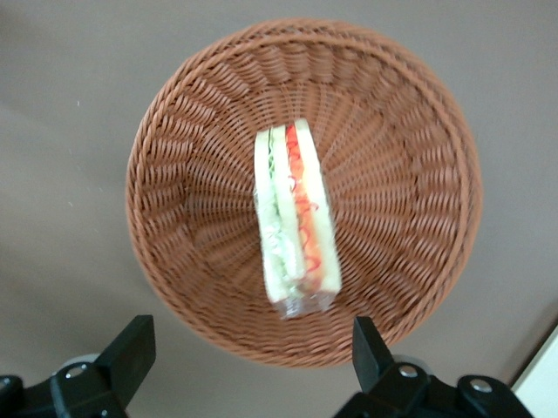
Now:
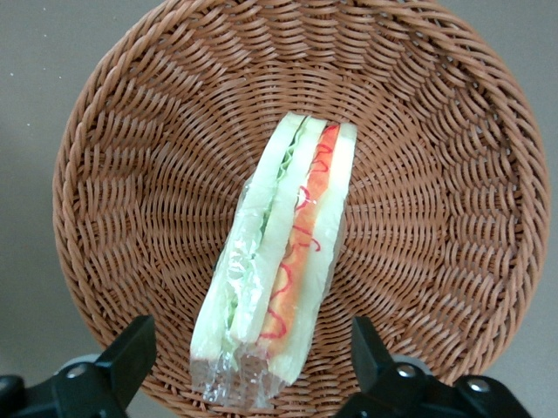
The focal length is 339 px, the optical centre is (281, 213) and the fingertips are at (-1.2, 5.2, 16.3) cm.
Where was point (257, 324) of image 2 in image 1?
[301, 266]
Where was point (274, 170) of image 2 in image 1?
[266, 174]
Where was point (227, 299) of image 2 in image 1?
[277, 262]
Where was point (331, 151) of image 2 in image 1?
[297, 143]
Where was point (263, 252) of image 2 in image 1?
[284, 226]
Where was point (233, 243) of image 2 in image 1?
[264, 229]
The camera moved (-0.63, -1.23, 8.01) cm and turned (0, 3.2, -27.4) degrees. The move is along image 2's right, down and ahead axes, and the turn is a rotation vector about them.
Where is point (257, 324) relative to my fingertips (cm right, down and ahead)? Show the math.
Match in image 1: (301, 266)
Lens distortion: small
Corrected for the turn = (301, 266) rotated by (0, -3.2, 27.4) degrees = (256, 265)
Parallax in y = 265 - 324 = -59 px
Pixels from centre = 265 - 213 = 52 px
Depth = (focal length * move down - pixels from centre * move ahead) / parallax = (339 * (-1.23) - 52 * 8.01) / (-59) = (-416.97 - 416.52) / (-59) = -833.49 / (-59) = 14.1 cm
Right of the camera = (x - centre x) * depth / focal length = (257 - 281) * 14.1 / 339 = -1.0 cm
Down from the camera = (y - centre y) * depth / focal length = (324 - 213) * 14.1 / 339 = 4.6 cm
From the fingertips = (right, down, depth) - fingertips = (-1.0, 4.6, 14.1) - (-1.2, 5.2, 16.3) = (0.2, -0.6, -2.2) cm
Would closing now pinch that exact spot? yes
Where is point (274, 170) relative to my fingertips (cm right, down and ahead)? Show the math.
Match in image 1: (266, 174)
Lens distortion: small
Corrected for the turn = (266, 174) rotated by (0, -3.2, 27.4) degrees = (267, 167)
Parallax in x = 267 - 274 = -7 px, too small to triangulate
Depth by eye: about 18.5 cm
Right of the camera = (x - centre x) * depth / focal length = (274 - 281) * 18.5 / 339 = -0.4 cm
Down from the camera = (y - centre y) * depth / focal length = (170 - 213) * 18.5 / 339 = -2.3 cm
From the fingertips = (right, down, depth) - fingertips = (-0.4, -2.3, 18.5) - (-1.2, 5.2, 16.3) = (0.8, -7.5, 2.2) cm
Would closing now pinch that exact spot? no
